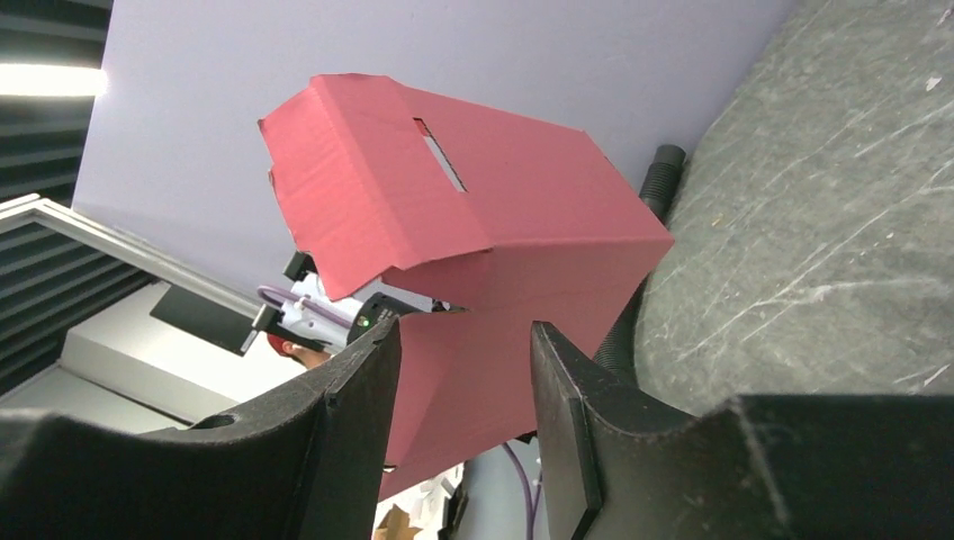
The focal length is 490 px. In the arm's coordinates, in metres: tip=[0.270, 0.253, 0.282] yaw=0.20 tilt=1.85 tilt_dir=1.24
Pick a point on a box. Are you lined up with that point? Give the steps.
Box: at (506, 241)
Spot straight below the gripper: (467, 329)
Offset right in the image: about 0.029 m
Offset up in the image: about 0.011 m
Image right, in the arm's axes = (cos(yaw), sin(yaw)) = (cos(0.20), sin(0.20)) = (0.980, 0.199)
Image up, in the arm's axes = (-sin(yaw), cos(yaw)) = (-0.199, 0.980)
Move = offset right * image right + offset up * image up = 0.029 * (0.980, 0.199) + 0.011 * (-0.199, 0.980) = (0.026, 0.017) m
New position = tip + move = (0.270, 0.253) + (0.026, 0.017) = (0.296, 0.270) m
Length of the move = sqrt(0.026^2 + 0.017^2) = 0.031 m
Lined up (within 0.02 m)? 0.031 >= 0.02, so no
